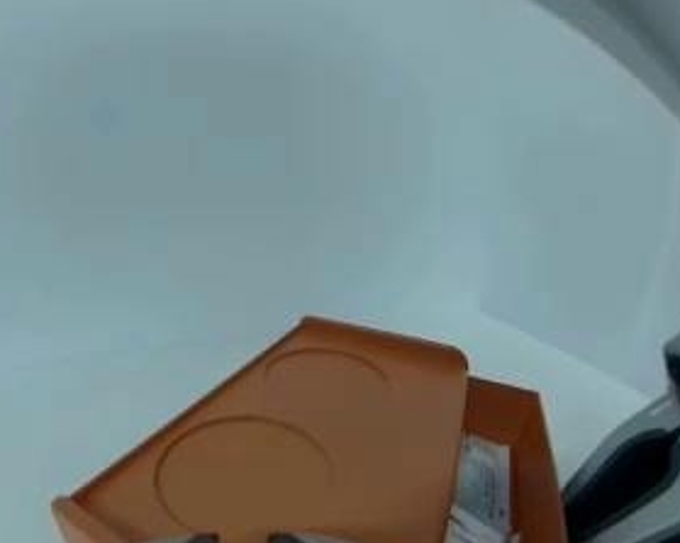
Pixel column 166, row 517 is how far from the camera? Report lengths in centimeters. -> 11 centimeters
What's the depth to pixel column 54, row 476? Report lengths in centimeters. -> 20 centimeters
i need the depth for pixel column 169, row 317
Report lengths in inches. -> 16 inches
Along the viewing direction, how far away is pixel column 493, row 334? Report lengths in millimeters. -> 564 millimeters
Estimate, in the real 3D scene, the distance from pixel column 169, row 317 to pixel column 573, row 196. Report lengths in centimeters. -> 78 centimeters
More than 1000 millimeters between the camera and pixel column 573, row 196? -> no
